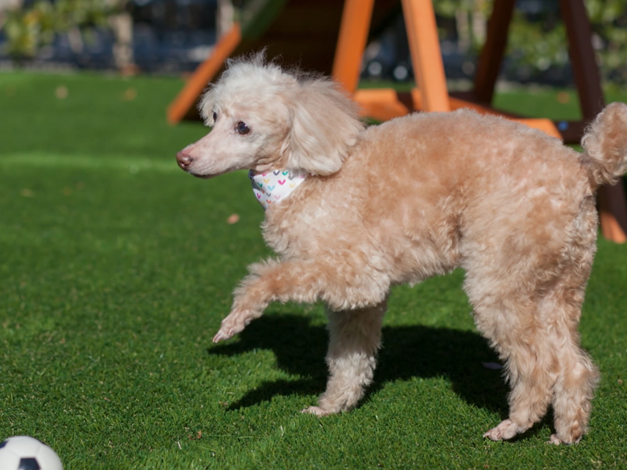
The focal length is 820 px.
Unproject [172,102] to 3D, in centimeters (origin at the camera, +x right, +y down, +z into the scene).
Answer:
(-181, -170, 1056)

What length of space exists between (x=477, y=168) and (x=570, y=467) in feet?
3.44

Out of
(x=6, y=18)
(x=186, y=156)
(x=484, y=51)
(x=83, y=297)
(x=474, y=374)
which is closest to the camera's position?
(x=186, y=156)

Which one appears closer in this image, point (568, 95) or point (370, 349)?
point (370, 349)

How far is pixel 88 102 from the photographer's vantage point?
10.4 meters

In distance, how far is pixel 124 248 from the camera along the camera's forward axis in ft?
17.2

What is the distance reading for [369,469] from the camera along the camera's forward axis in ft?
9.05

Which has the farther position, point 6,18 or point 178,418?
point 6,18

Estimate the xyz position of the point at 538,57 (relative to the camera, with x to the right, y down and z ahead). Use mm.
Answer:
(3174, -2495, 11536)

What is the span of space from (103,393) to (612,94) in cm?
913

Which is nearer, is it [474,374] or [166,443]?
[166,443]

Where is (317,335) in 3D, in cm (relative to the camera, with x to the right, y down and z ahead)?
(2, 49, 401)

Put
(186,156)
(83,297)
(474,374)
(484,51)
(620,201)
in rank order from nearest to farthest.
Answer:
(186,156)
(474,374)
(83,297)
(620,201)
(484,51)

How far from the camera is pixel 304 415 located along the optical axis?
3.13m

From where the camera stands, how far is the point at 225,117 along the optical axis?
285 cm

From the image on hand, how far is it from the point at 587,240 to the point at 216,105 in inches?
53.4

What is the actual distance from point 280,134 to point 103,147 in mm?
5920

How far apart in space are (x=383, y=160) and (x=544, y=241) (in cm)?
60

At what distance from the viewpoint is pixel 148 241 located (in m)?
5.41

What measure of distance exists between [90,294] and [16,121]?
18.6ft

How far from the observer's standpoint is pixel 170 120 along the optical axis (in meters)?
9.37

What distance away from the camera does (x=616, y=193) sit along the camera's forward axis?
18.4 ft

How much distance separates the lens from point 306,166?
2.80 meters
